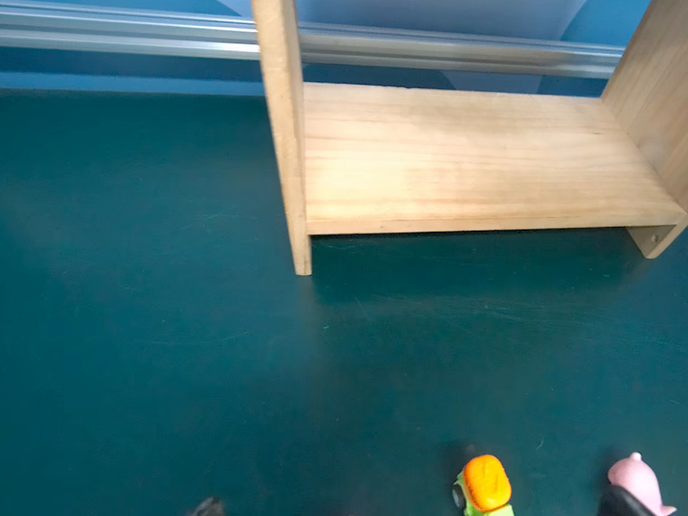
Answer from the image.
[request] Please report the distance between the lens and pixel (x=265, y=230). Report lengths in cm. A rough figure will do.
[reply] From the lens, pixel (x=265, y=230) is about 39 centimeters away.
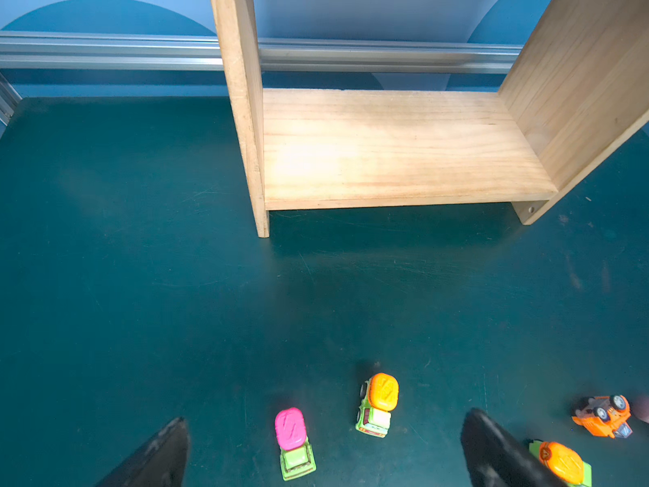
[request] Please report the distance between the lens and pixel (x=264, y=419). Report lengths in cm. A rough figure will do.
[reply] From the lens, pixel (x=264, y=419) is about 25 centimeters away.
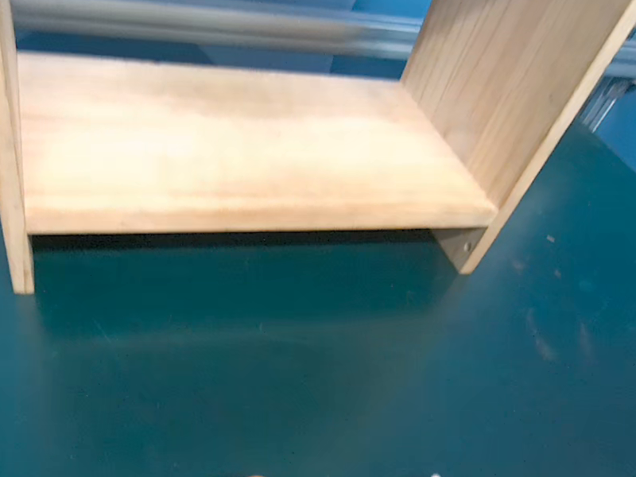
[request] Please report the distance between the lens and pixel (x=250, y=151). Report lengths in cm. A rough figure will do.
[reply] From the lens, pixel (x=250, y=151) is about 45 centimeters away.
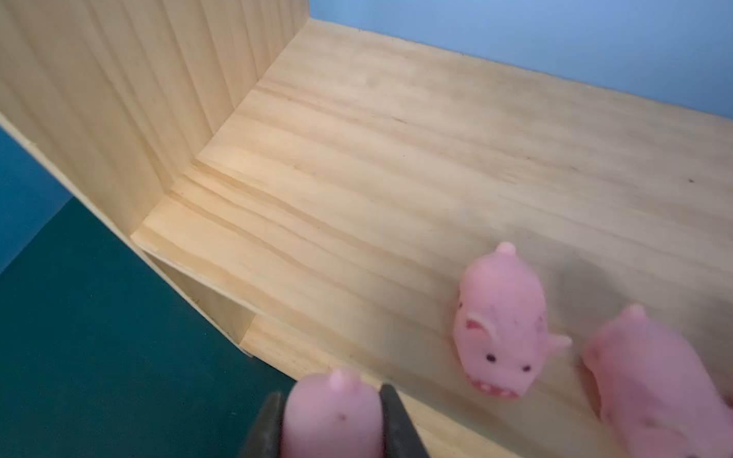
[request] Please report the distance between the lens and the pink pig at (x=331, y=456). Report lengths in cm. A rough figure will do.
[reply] From the lens, the pink pig at (x=331, y=456) is about 8 centimeters away.
